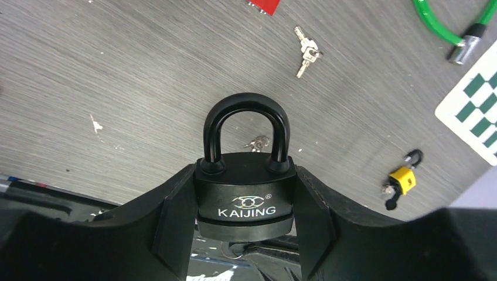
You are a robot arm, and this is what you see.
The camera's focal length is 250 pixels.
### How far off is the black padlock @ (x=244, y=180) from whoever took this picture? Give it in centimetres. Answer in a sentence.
The black padlock @ (x=244, y=180) appears at a camera distance of 12.3cm.

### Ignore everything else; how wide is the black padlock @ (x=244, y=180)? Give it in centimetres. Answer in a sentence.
A grasp on the black padlock @ (x=244, y=180) requires a jaw opening of about 5.2cm.

